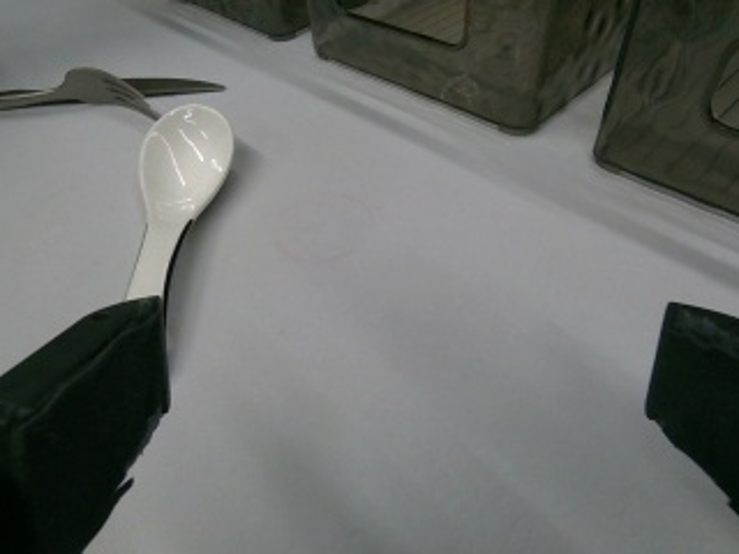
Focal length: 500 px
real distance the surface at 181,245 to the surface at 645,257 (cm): 17
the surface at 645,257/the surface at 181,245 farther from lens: surface at 181,245
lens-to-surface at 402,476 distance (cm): 13
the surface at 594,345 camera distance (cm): 15
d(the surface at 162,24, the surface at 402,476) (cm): 37
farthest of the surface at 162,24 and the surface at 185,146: surface at 162,24
